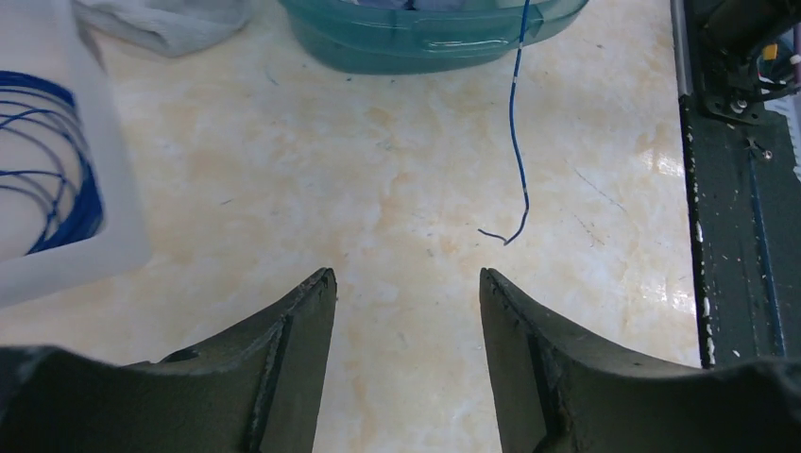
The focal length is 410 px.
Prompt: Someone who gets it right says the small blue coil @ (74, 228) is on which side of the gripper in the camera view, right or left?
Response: left

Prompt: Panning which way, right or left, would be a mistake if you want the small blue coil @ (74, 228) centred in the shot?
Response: right

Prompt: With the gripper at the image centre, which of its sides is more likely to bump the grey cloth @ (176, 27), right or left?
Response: left

